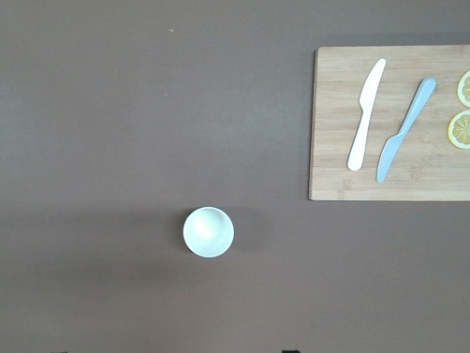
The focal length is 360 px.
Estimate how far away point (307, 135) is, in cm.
59.0
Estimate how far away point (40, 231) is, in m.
0.636
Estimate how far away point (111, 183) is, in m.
0.617
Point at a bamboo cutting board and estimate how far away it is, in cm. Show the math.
Location: (431, 169)
Edges: (403, 47), (403, 199)
Size in pixels = 199 - 47 = 152 px
Real size: about 23.7 cm
Distance from the camera = focal length * real size / size in pixels = 360 * 23.7 / 152 = 56.1 cm
